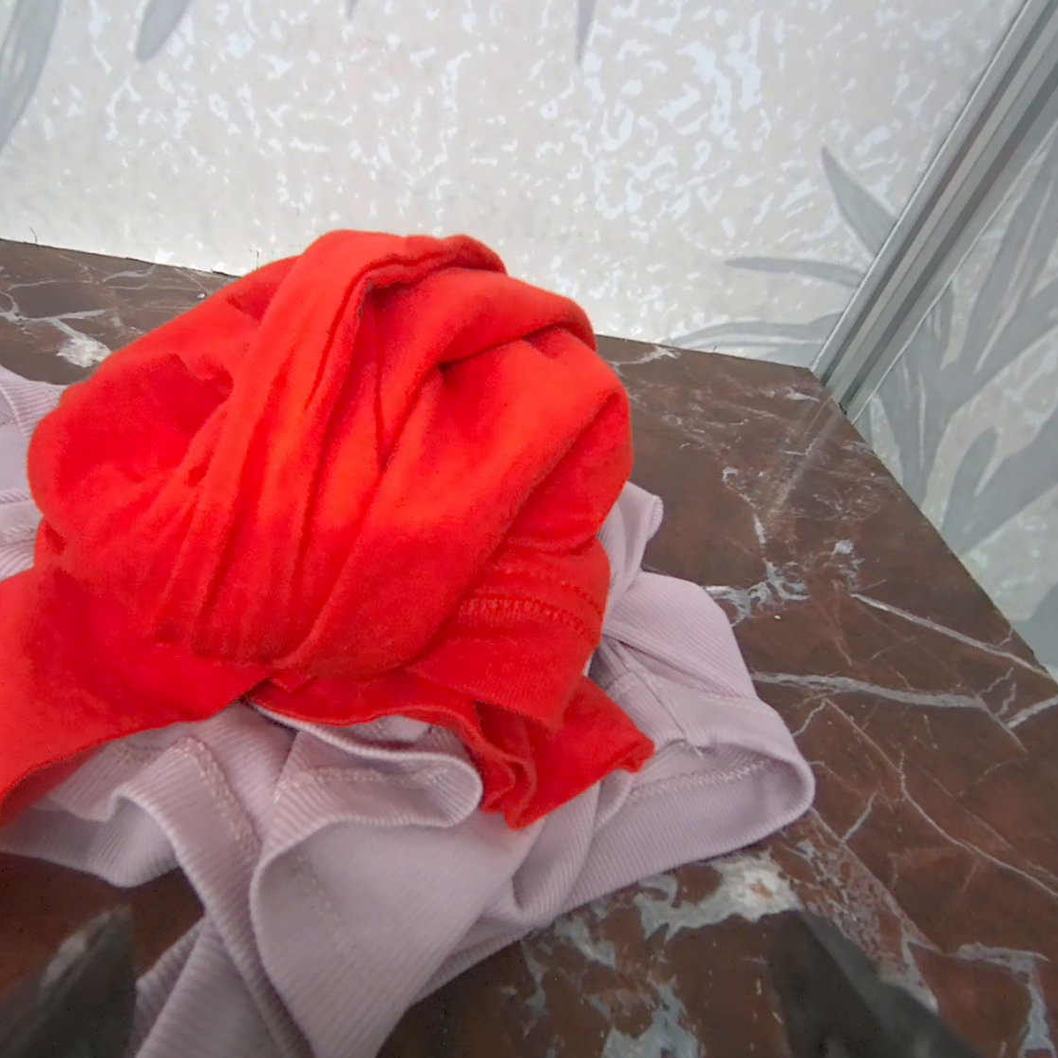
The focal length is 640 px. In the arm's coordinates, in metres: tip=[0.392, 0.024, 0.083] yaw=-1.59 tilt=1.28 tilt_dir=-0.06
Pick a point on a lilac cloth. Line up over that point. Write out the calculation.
Lilac cloth: pixel (359, 880)
Going straight down, the gripper lands at: (406, 1024)
Error right in the picture: about -0.011 m
Error up in the picture: about 0.021 m
Picture right, in the arm's axes = (cos(yaw), sin(yaw)) = (cos(-1.59), sin(-1.59)) = (-0.019, -1.000)
Picture up, in the arm's axes = (-sin(yaw), cos(yaw)) = (1.000, -0.019)
Move = error right * picture right + error up * picture up = -0.011 * (-0.019, -1.000) + 0.021 * (1.000, -0.019) = (0.021, 0.011) m
Goal = tip + move = (0.392, 0.024) + (0.021, 0.011) = (0.413, 0.035) m
Distance to move = sqrt(0.021^2 + 0.011^2) = 0.024 m
Already lined up (within 0.02 m)? 0.024 >= 0.02, so no
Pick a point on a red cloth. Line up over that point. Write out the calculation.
Red cloth: pixel (328, 481)
Going straight down, the gripper lands at: (406, 1024)
Error right in the picture: about -0.025 m
Error up in the picture: about 0.074 m
Picture right, in the arm's axes = (cos(yaw), sin(yaw)) = (cos(-1.59), sin(-1.59)) = (-0.019, -1.000)
Picture up, in the arm's axes = (-sin(yaw), cos(yaw)) = (1.000, -0.019)
Move = error right * picture right + error up * picture up = -0.025 * (-0.019, -1.000) + 0.074 * (1.000, -0.019) = (0.074, 0.024) m
Goal = tip + move = (0.392, 0.024) + (0.074, 0.024) = (0.466, 0.048) m
Distance to move = sqrt(0.074^2 + 0.024^2) = 0.078 m
Already lined up (within 0.02 m)? 0.078 >= 0.02, so no
